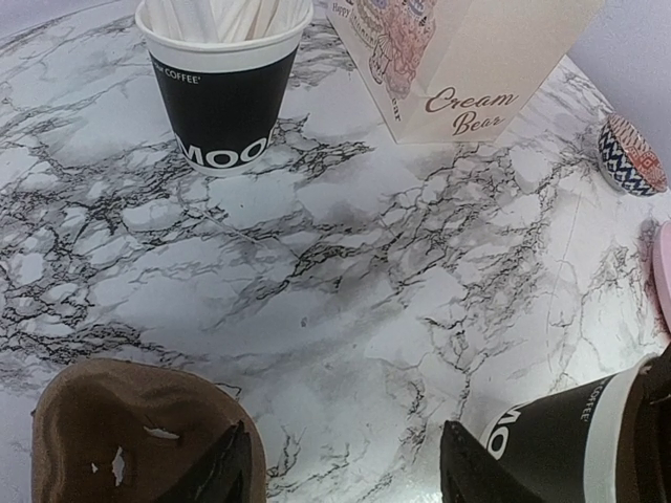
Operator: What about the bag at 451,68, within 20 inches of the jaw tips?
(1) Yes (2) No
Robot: (1) Yes
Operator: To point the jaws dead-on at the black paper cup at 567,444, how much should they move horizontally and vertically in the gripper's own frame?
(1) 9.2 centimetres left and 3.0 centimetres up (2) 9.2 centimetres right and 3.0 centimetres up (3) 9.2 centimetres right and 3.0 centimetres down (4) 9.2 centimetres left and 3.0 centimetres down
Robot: (3) 9.2 centimetres right and 3.0 centimetres down
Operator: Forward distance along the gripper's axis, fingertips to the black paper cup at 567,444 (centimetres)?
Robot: 0.8 centimetres
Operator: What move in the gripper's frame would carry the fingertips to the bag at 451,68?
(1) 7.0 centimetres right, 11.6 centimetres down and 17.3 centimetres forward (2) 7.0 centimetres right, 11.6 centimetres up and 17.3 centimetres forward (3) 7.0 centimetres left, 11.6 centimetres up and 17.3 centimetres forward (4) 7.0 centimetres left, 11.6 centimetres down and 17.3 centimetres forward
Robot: (2) 7.0 centimetres right, 11.6 centimetres up and 17.3 centimetres forward
